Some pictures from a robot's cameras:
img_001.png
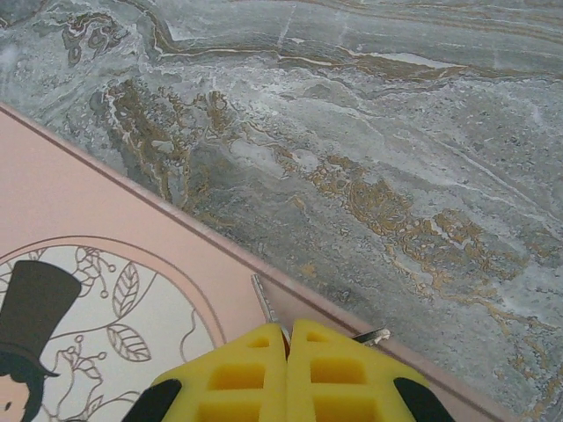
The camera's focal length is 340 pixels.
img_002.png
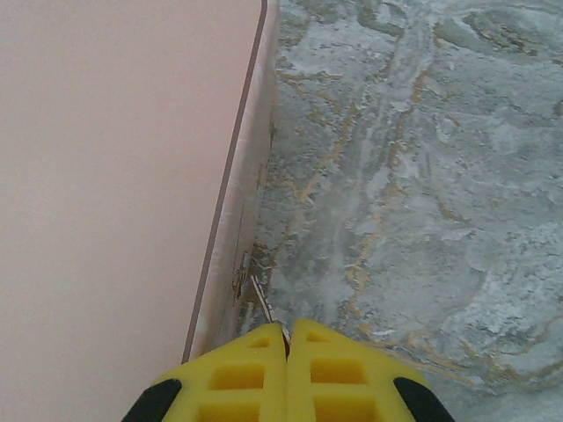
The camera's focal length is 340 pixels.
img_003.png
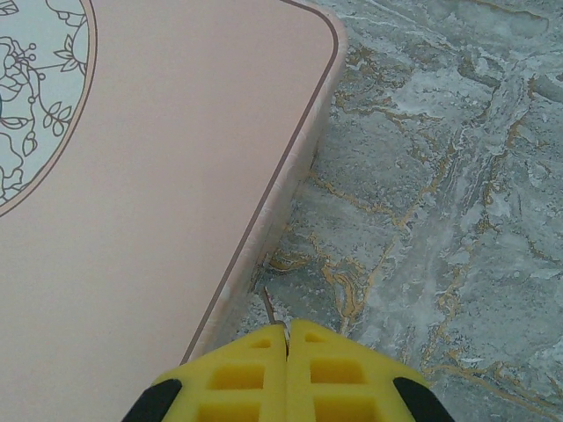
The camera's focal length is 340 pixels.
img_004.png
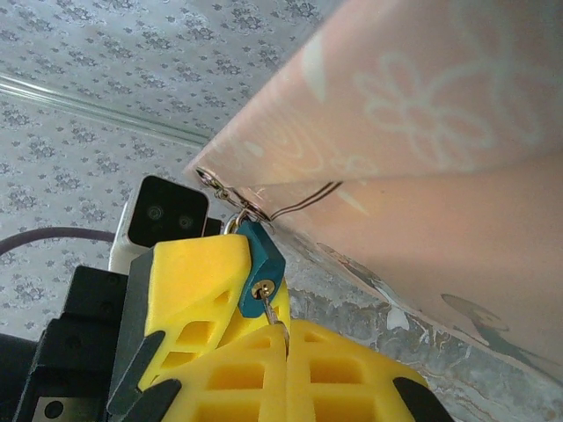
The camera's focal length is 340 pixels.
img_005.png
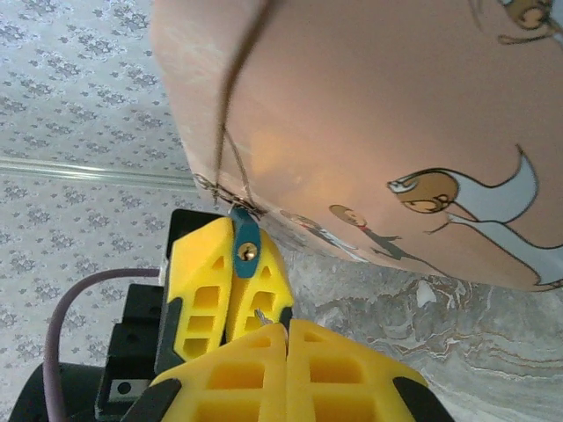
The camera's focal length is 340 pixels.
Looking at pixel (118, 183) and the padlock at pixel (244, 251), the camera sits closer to the padlock at pixel (244, 251).
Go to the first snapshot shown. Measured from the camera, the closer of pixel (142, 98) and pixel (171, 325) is pixel (171, 325).
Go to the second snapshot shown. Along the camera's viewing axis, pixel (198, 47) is 0.098m out.
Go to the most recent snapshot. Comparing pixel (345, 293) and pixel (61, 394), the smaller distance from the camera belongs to pixel (61, 394).
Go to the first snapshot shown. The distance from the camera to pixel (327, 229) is 0.195m.
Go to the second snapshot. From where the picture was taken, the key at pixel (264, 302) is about 0.163m away.
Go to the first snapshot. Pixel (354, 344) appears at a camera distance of 0.077m.
